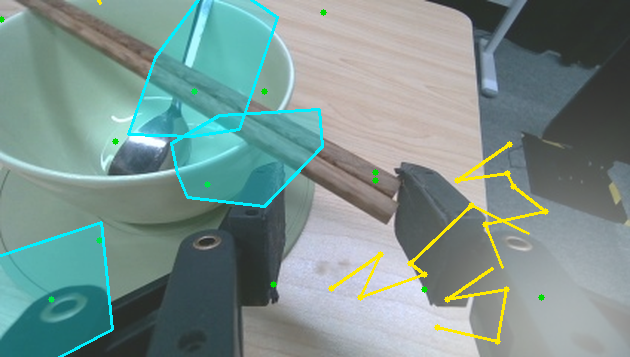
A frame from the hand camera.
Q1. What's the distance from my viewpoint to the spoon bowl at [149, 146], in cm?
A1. The spoon bowl at [149, 146] sits about 15.2 centimetres away.

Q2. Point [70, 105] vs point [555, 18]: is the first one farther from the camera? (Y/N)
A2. N

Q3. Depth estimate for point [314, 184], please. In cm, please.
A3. That's 18.7 centimetres.

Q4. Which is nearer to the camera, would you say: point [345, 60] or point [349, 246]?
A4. Point [349, 246] is nearer the lens.

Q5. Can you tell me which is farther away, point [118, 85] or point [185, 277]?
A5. Point [118, 85] is the more distant one.

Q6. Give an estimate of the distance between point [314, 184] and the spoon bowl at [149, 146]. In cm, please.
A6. My estimate is 8.8 centimetres.

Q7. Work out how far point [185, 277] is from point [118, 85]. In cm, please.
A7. It comes to 15.9 centimetres.

